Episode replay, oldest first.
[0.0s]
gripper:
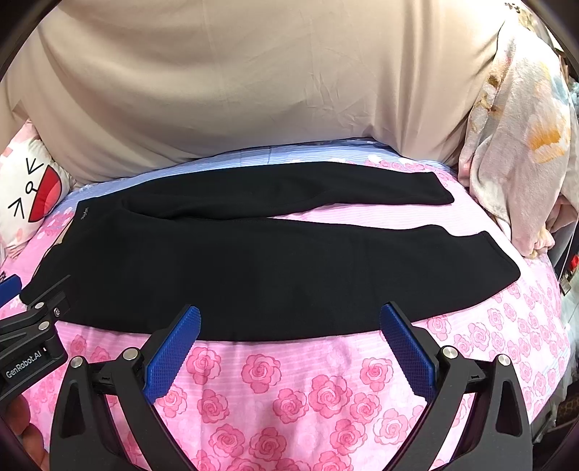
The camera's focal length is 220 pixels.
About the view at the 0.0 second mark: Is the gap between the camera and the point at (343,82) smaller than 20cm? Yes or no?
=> No
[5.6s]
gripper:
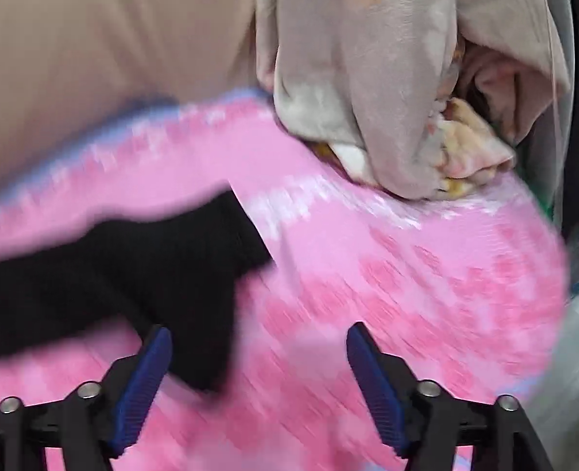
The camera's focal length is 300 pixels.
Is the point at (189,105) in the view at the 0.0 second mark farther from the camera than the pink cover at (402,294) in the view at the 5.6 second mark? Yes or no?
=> Yes
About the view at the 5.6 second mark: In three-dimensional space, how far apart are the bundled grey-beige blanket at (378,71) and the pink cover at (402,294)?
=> 24.5cm
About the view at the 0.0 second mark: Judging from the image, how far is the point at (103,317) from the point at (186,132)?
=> 38.8cm
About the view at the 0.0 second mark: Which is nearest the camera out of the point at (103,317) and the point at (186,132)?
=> The point at (103,317)
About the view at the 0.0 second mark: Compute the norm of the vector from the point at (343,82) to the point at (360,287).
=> 38.9cm
